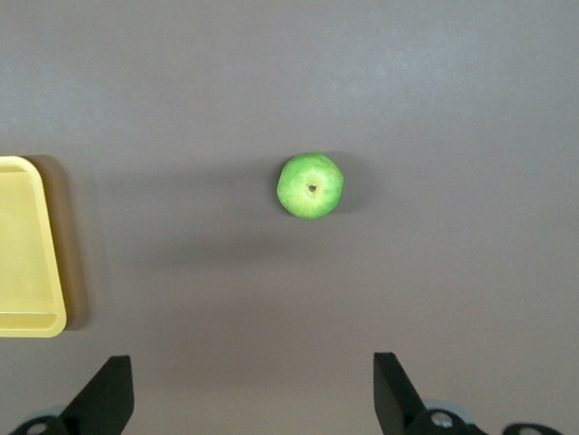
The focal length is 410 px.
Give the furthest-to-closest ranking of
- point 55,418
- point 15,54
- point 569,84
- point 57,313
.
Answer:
point 57,313 > point 15,54 > point 569,84 > point 55,418

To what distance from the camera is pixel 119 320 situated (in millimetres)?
603

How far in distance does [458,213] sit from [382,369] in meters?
0.418

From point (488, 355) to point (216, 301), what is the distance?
1.235 ft

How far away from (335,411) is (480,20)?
0.544m

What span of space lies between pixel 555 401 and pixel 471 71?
0.452 m

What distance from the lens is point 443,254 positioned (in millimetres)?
529

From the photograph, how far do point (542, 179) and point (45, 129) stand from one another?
2.102 feet

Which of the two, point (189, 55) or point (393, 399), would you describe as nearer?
point (393, 399)

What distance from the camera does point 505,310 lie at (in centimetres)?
53.8

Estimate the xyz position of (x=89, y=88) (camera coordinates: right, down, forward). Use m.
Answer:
(-0.261, -0.168, 0.524)

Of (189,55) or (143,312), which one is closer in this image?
(189,55)

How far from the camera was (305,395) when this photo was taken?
0.600 meters

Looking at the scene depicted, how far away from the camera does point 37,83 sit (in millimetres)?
529

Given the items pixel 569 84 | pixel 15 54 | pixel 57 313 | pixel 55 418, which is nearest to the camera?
pixel 55 418

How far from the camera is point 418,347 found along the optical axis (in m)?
0.564

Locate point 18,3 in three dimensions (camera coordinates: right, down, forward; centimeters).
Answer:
(-34.5, -27.3, 50.7)

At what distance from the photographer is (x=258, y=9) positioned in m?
0.480

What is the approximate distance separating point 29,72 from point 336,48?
40.2cm

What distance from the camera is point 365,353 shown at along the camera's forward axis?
57.4cm

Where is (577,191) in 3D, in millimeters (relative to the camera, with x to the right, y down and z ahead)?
(344, -31, 494)

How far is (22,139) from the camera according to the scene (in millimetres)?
550
